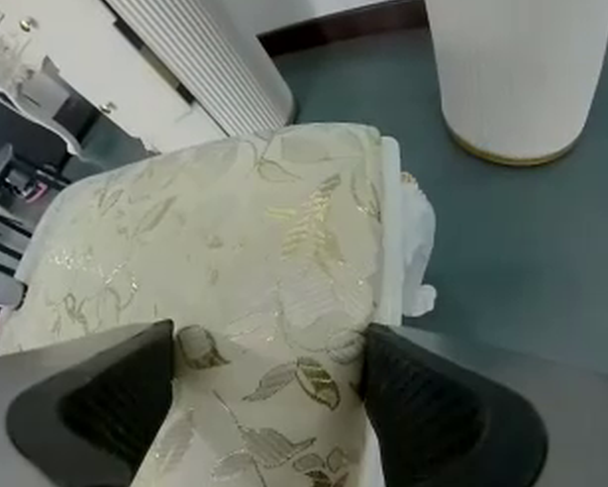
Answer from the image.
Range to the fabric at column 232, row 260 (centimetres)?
10.6 cm.

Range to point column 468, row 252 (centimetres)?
47.6 cm.

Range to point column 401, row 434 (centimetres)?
7.8 cm.

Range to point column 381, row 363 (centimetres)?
8.7 cm.

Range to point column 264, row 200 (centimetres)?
11.0 cm.

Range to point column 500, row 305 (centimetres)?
42.9 cm.

